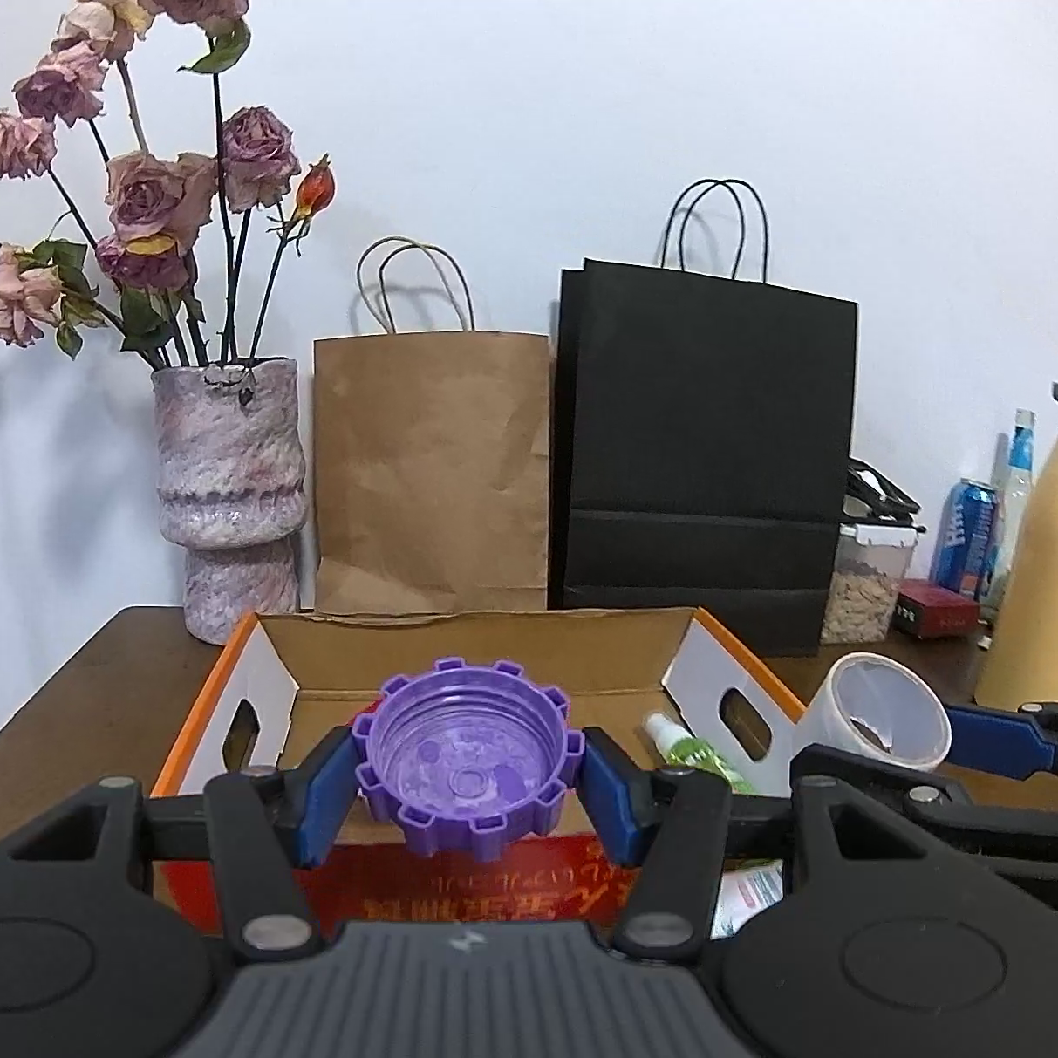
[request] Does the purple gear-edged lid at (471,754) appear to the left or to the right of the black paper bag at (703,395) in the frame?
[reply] Left.
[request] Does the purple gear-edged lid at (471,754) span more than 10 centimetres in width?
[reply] No.
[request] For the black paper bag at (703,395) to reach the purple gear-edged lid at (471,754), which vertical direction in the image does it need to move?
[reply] Down.
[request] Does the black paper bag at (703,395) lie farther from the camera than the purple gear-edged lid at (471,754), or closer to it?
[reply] Farther.
